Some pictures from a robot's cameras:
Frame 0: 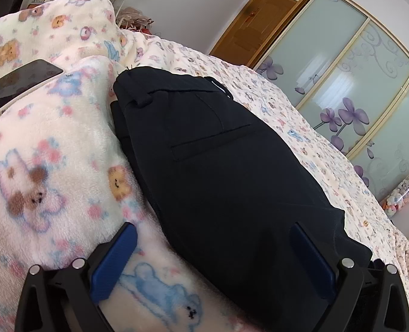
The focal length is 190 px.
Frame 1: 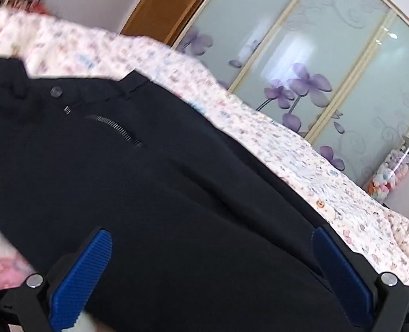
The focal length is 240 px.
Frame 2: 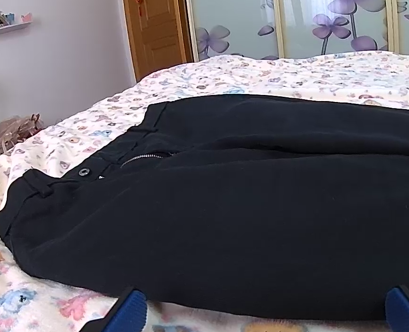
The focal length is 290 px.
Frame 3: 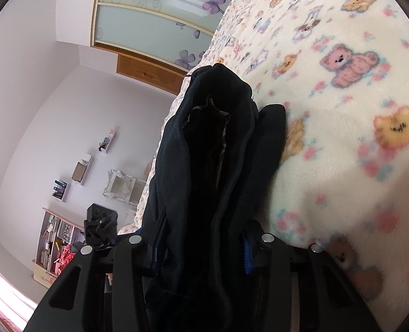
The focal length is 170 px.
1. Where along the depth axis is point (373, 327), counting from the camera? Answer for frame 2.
0.095 m
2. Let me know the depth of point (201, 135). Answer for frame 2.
0.349 m
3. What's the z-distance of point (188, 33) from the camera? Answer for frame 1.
2.134 m
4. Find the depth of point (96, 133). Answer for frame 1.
0.234 m
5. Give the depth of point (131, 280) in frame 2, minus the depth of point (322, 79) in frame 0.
-1.469 m
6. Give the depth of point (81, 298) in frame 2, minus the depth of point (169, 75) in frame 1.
-0.570 m
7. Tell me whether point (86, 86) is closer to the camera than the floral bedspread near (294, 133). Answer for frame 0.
Yes
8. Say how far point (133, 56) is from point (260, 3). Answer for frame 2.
1.779 m
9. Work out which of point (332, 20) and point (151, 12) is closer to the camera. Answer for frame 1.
Point (332, 20)
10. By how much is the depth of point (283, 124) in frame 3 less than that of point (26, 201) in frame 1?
0.029 m
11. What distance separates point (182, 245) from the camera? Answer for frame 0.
0.104 m
